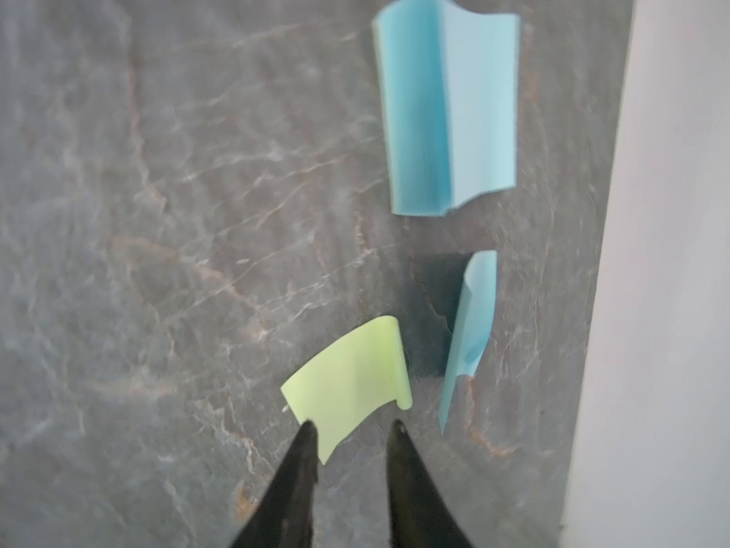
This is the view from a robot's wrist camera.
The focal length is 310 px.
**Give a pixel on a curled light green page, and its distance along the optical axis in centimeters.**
(349, 380), 16 centimeters

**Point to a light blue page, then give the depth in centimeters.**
(470, 332), 20 centimeters

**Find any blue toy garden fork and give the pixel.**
Not in frame

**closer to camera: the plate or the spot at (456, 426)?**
Not in the image

